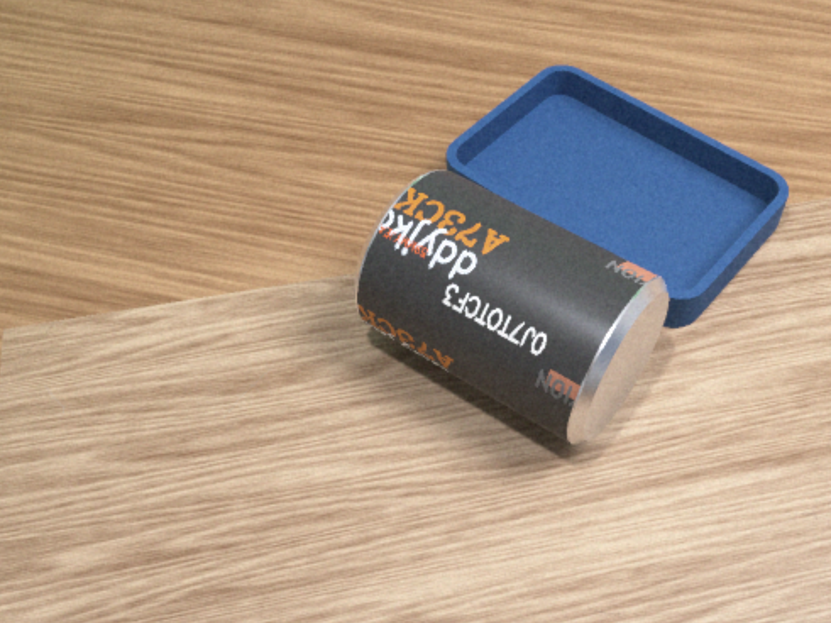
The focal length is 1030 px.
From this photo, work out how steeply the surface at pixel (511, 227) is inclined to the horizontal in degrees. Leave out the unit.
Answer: 11
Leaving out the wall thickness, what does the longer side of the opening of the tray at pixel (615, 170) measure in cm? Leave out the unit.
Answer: 13.6
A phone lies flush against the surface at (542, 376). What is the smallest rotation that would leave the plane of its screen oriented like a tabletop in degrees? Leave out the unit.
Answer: 64
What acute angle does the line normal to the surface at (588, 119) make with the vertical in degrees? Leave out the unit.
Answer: 1
